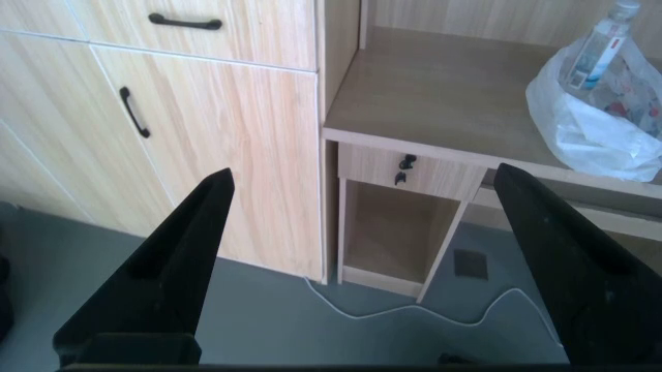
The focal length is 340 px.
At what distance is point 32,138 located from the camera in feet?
2.668

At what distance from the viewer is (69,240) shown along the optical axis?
1087 mm

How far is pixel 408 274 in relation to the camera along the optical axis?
952 mm

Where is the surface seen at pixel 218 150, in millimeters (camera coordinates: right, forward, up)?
(-221, 681, 78)

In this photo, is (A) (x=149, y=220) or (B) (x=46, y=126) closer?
(B) (x=46, y=126)

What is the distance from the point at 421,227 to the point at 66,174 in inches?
39.07

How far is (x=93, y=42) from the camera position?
0.564 metres

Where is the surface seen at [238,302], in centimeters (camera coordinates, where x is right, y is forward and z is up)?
(-26.5, 98.9, -32.7)

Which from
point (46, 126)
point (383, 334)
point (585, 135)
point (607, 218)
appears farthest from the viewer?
point (383, 334)

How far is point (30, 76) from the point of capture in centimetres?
66.1

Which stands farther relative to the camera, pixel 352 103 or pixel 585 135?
pixel 352 103

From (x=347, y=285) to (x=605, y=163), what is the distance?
2.353ft

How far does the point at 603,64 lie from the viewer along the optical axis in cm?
57.3

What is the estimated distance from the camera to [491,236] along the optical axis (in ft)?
3.697

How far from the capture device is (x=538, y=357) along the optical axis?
3.015ft

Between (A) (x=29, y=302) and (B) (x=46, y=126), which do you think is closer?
(B) (x=46, y=126)

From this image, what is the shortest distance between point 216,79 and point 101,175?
505 millimetres

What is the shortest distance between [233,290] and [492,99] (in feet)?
2.755

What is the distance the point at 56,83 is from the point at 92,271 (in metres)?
0.618

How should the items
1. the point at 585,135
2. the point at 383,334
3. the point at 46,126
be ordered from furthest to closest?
the point at 383,334
the point at 46,126
the point at 585,135

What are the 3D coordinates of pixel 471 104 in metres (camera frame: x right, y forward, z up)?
(0.262, 0.632, 0.157)

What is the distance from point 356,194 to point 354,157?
256mm

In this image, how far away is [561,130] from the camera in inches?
19.90
